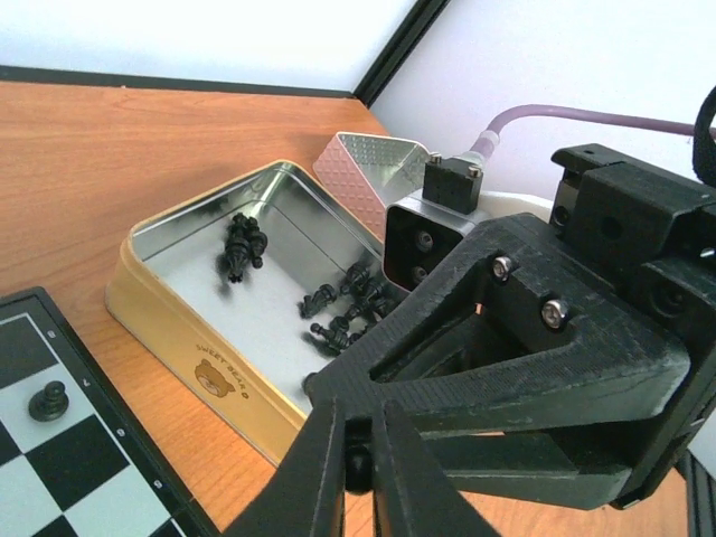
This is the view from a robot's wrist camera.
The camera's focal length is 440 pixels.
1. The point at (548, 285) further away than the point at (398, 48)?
no
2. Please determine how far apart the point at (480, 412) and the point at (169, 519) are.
18.4 centimetres
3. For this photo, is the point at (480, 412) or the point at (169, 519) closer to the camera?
the point at (480, 412)
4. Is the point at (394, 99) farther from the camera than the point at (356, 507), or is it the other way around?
the point at (394, 99)
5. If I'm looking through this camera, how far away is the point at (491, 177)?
67.3 centimetres
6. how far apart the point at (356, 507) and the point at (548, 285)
23.4 centimetres
